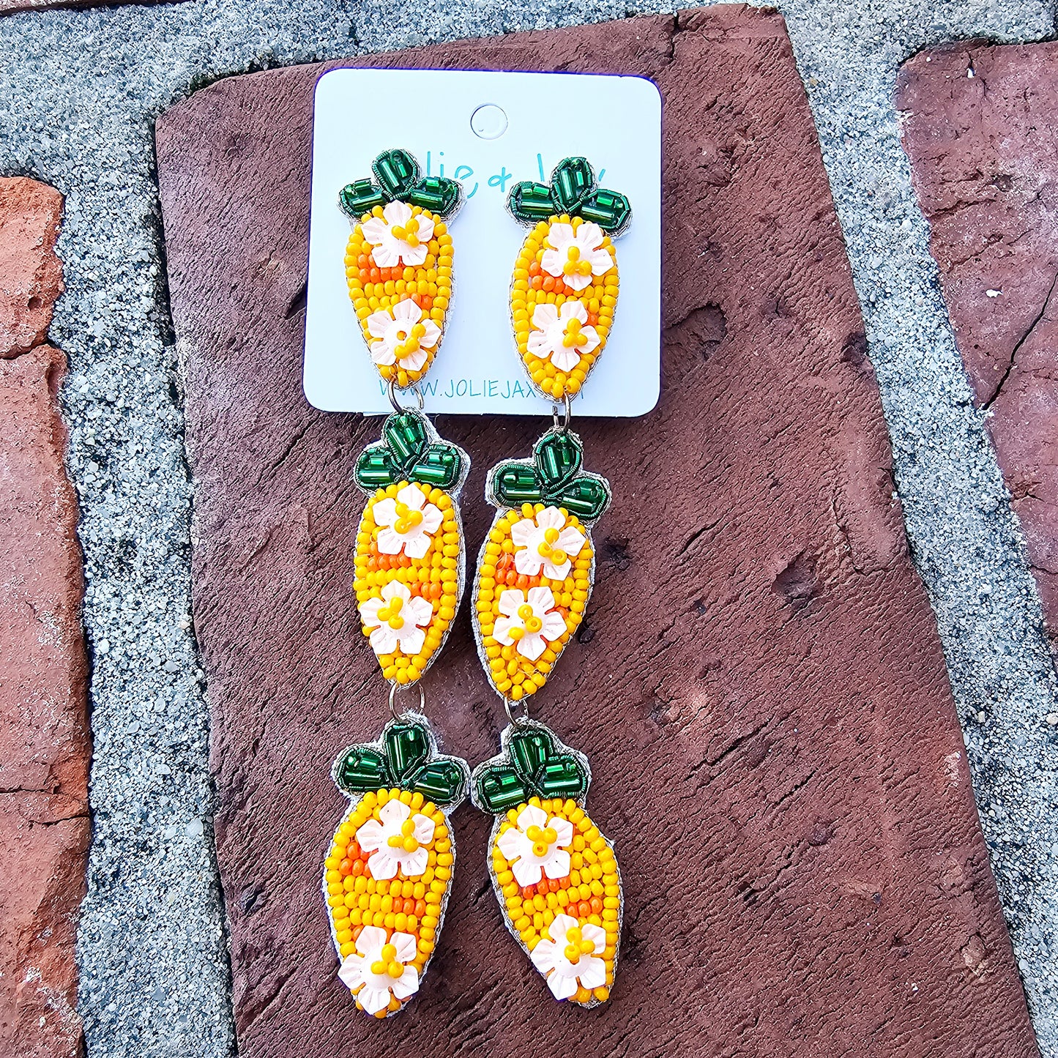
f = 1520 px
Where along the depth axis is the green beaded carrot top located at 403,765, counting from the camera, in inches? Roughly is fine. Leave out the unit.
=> 8
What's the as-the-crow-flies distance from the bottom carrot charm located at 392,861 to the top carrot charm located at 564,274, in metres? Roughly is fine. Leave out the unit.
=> 0.09
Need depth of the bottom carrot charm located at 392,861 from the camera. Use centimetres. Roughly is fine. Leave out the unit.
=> 21
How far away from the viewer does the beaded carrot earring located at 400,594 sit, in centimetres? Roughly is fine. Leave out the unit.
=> 22
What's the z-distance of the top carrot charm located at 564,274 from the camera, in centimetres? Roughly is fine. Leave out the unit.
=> 22
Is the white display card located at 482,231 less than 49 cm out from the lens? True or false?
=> True
